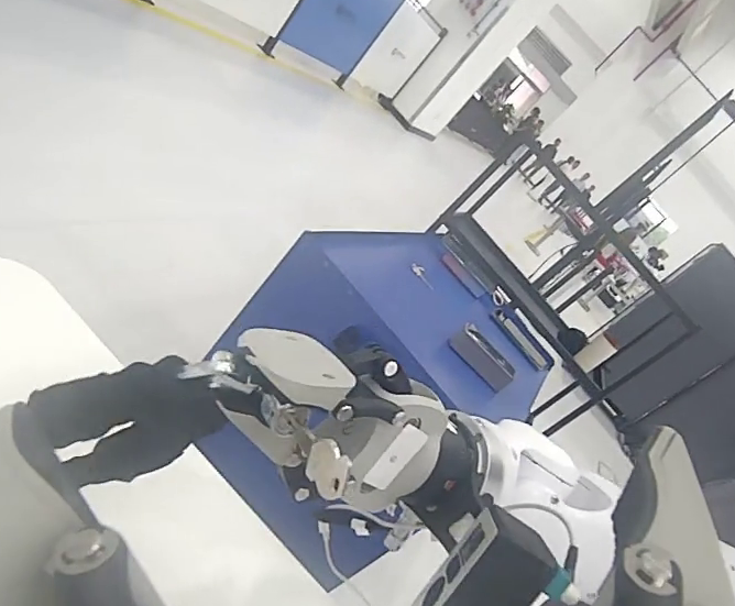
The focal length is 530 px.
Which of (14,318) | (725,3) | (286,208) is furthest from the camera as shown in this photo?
(725,3)

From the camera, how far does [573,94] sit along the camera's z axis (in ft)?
22.158

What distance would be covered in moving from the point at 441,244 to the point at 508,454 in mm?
959

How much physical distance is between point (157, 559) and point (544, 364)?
0.891 m

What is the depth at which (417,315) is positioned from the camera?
82.9 cm

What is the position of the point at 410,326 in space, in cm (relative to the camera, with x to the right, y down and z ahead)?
(6.4, 3.4, 77.7)

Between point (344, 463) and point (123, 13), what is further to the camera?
point (123, 13)

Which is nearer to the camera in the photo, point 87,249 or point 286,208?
point 87,249

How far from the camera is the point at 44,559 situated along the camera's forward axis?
7.3 cm

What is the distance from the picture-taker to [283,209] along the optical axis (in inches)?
111.98

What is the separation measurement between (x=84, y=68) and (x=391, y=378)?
9.053 ft

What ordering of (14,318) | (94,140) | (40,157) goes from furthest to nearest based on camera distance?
1. (94,140)
2. (40,157)
3. (14,318)

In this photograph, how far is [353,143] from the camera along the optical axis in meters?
4.935

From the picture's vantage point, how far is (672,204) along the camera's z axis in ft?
19.825

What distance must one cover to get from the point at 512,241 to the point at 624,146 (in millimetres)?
1874

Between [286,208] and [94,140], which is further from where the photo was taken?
[286,208]

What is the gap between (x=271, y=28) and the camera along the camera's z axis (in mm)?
4763

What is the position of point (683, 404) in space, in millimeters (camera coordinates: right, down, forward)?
(2511, 777, 3977)

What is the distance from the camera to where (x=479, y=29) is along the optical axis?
609.0 cm

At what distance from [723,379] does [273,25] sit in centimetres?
459.9

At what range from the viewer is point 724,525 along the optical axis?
49.7 centimetres

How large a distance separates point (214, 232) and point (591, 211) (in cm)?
141.8

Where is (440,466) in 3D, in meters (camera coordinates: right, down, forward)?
(0.041, 0.091, 0.286)
